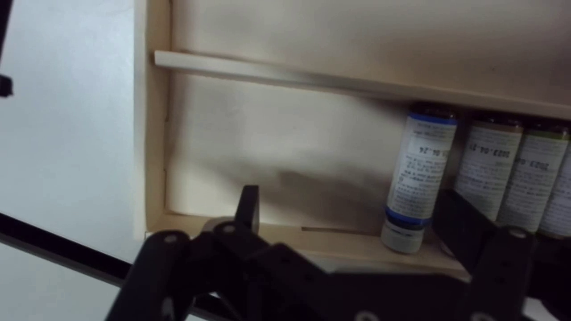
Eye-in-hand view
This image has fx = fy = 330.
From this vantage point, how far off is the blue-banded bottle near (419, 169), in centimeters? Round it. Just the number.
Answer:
17
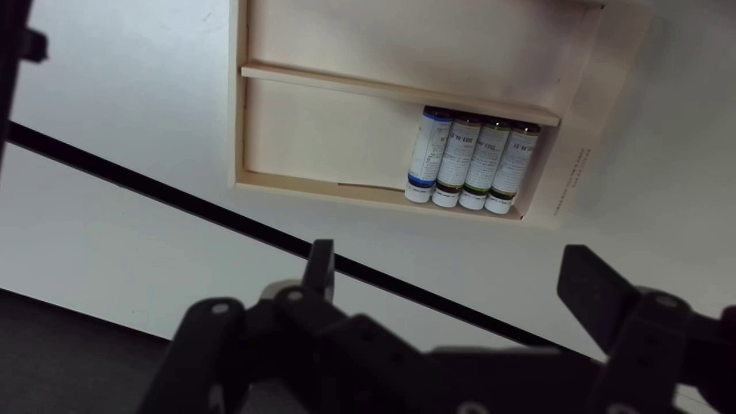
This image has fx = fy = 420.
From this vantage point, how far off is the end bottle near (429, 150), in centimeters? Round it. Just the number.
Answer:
33
